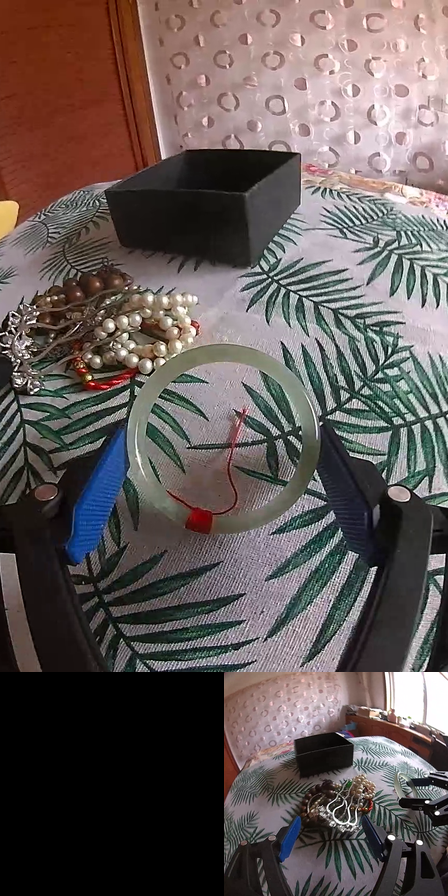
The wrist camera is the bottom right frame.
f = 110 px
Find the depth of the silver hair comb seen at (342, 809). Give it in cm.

About 14.9 centimeters.

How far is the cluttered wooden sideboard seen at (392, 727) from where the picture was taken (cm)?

Close to 116.0 centimeters.

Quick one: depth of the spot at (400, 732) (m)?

Roughly 1.073 meters from the viewpoint.

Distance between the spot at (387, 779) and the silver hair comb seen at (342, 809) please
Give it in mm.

Roughly 135 millimeters.

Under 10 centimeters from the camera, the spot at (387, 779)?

no

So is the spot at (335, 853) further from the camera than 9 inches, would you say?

no

